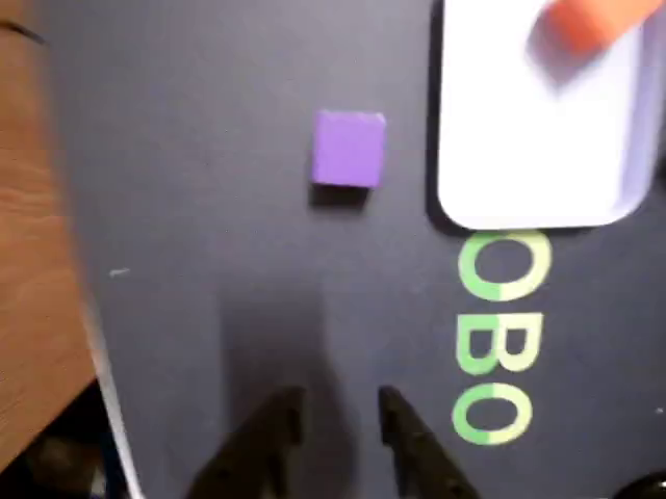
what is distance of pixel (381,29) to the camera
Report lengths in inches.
roughly 5.6 inches

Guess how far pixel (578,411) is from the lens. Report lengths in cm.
roughly 18.8 centimeters

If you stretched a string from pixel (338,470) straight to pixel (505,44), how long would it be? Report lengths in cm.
roughly 22.2 centimeters

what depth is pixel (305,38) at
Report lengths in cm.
roughly 14.4 centimeters

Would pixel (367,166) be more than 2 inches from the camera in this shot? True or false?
true

